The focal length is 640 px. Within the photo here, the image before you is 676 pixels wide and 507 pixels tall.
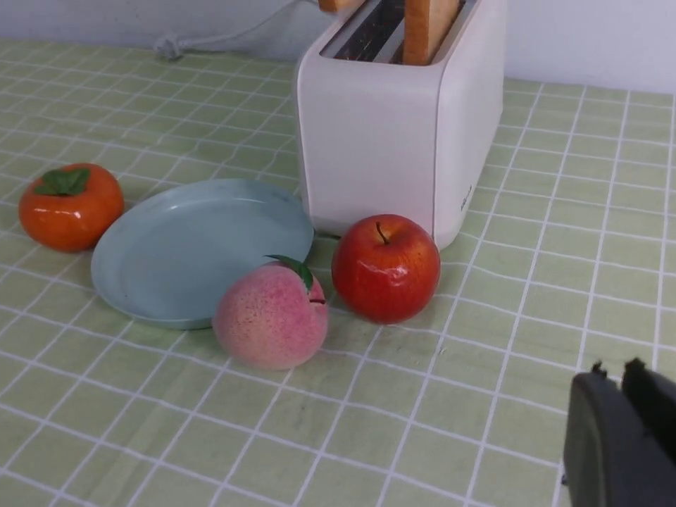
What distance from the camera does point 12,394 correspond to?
48.2 centimetres

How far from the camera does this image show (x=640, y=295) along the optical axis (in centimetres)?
48.1

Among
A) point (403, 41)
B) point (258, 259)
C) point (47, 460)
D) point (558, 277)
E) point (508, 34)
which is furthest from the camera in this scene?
point (508, 34)

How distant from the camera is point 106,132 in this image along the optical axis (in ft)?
2.586

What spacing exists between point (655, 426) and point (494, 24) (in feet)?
1.540

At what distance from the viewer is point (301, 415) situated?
43.7cm

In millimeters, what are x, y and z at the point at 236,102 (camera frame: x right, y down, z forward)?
(-127, -189, 808)

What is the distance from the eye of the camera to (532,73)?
76.6cm

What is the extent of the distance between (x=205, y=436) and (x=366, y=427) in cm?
10.9

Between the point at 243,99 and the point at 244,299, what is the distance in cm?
45.1

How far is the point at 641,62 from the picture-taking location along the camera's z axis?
70.4cm

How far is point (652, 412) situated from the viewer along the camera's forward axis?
3.60 inches

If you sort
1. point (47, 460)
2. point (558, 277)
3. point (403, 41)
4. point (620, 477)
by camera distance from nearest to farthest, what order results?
1. point (620, 477)
2. point (47, 460)
3. point (403, 41)
4. point (558, 277)

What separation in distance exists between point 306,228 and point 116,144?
32.5 cm

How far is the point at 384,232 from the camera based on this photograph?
45.7cm

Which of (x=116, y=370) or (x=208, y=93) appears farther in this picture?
(x=208, y=93)

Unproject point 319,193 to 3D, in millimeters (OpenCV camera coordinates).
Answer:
(-15, -47, 510)

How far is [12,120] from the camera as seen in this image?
0.851 metres

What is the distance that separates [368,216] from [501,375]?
0.160m

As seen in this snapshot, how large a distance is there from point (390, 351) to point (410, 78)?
19.4 centimetres

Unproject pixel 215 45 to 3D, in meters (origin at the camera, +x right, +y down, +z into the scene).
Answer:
(-0.173, -0.296, 0.926)

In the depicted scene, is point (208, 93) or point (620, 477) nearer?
point (620, 477)

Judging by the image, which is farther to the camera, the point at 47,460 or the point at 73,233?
the point at 73,233
